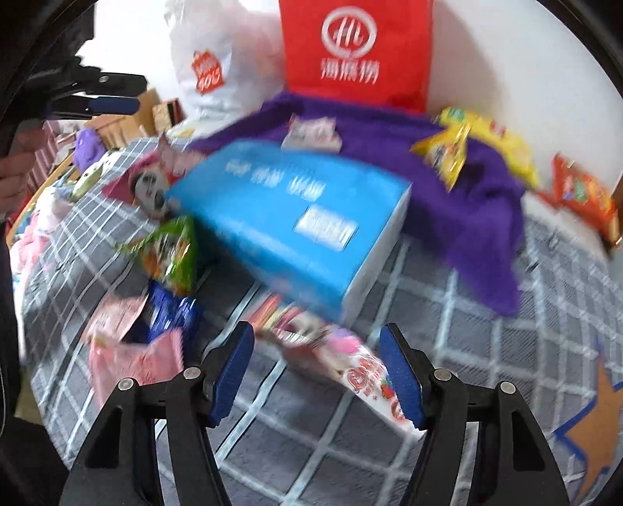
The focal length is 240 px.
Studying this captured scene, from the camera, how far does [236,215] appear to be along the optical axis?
0.12 meters

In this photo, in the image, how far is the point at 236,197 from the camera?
130mm

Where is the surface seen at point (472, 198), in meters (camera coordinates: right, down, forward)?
(0.147, -0.063, 0.185)

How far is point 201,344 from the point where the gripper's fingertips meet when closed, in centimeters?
7.7

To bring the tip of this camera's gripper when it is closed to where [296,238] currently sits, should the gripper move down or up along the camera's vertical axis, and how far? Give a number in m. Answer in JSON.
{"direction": "up", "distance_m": 0.049}

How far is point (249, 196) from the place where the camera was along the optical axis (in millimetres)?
128

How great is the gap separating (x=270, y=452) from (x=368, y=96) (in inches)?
16.19

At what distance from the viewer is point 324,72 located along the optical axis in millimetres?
288

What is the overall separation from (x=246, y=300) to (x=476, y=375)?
6.22 inches

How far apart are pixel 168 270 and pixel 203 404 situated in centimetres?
10.1

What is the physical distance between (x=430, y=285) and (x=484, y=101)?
38.1cm

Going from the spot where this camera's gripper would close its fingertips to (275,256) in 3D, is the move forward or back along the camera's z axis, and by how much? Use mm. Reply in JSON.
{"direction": "back", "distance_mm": 21}

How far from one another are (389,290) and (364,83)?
0.31 metres

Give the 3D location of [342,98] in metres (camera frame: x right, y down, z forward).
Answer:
(0.040, -0.262, 0.311)

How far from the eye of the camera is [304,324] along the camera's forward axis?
0.12 meters

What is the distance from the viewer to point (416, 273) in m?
0.16

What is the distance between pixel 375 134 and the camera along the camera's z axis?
0.915 ft

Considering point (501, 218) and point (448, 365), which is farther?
point (501, 218)

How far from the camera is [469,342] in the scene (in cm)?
12.6

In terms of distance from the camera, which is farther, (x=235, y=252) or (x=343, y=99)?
(x=343, y=99)

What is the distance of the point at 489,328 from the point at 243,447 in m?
0.17

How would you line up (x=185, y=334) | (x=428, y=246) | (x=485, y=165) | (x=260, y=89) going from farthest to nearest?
1. (x=260, y=89)
2. (x=485, y=165)
3. (x=428, y=246)
4. (x=185, y=334)

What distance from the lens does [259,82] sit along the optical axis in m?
0.33

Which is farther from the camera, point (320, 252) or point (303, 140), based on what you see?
point (303, 140)

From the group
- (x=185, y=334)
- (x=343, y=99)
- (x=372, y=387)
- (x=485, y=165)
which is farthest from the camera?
(x=343, y=99)

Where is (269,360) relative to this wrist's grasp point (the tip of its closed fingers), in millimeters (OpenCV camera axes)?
(-28, 19, 2)

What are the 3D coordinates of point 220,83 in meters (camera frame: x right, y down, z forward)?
(-0.177, -0.336, 0.323)
